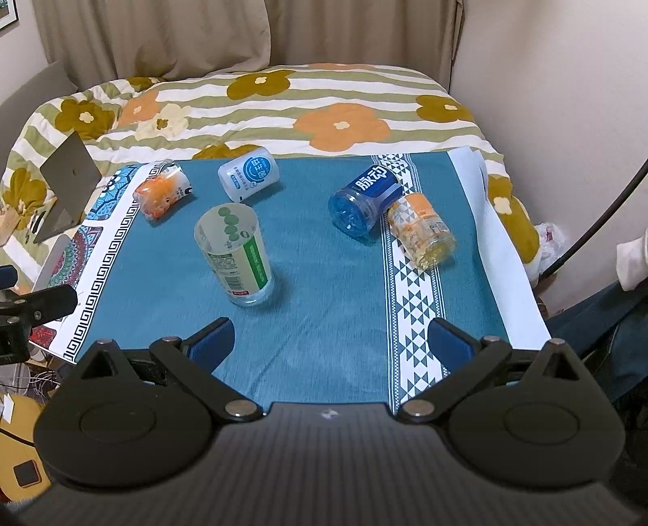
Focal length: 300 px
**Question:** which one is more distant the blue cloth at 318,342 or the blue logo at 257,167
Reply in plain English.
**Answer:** The blue logo is the more distant one.

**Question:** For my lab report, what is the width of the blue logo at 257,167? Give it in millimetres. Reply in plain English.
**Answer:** About 37 mm, judging by the image.

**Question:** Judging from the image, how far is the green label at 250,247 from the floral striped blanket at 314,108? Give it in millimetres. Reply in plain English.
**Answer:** Best guess: 788 mm.

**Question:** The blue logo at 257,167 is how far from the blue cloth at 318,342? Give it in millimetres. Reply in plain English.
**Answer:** The distance is about 238 mm.

